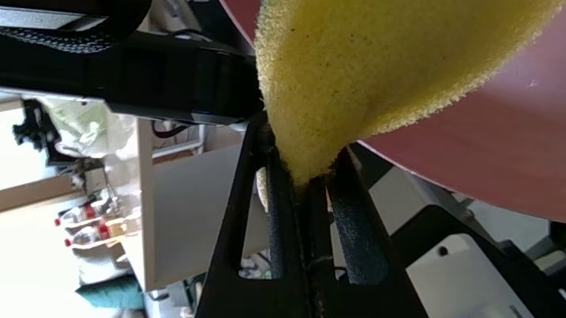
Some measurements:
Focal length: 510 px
Looking at this photo, what's the depth of the spot at column 182, row 84 in meters? Roughly is fine.
=> 0.5 meters
What's the camera depth reading for the spot at column 1, row 301 in meters? Roughly is fine.
=> 3.6 meters
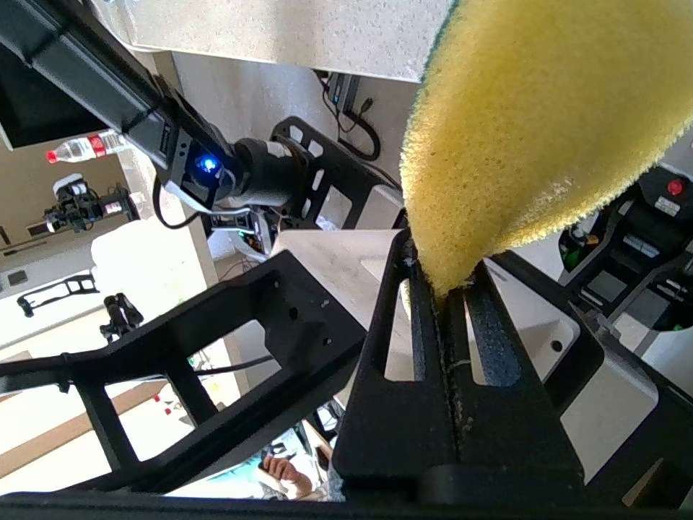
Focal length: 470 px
Looking at this photo, what's the depth of the spot at column 266, row 22 in meters? Roughly is fine.
=> 0.6 meters
What's the camera depth reading for the spot at column 354, row 219 in meters? Roughly is fine.
=> 0.6 meters
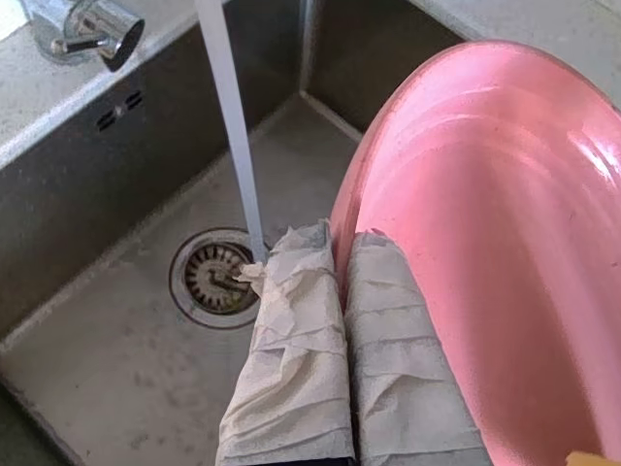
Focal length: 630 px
Looking at this photo, what's the depth of the spot at column 81, row 345 in meters? Roughly is fine.
=> 0.6 meters
What's the camera depth reading for the spot at column 478, row 349 in meters? Roughly is fine.
=> 0.2 meters
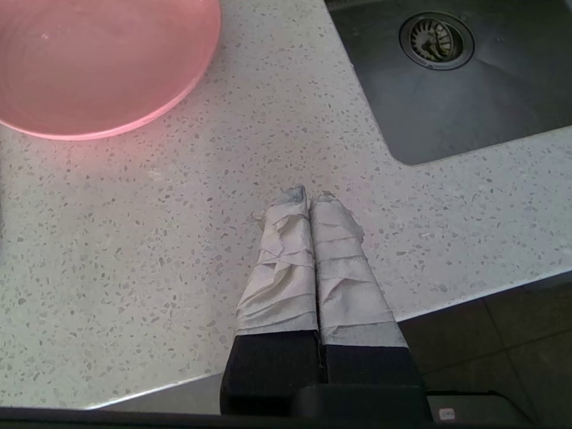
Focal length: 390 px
Looking at this photo, what's the depth of the spot at column 75, row 94 in meters? Roughly is fine.
=> 0.3 meters
What's the camera depth reading for the spot at column 500, row 373 in meters? Roughly is fine.
=> 1.0 meters
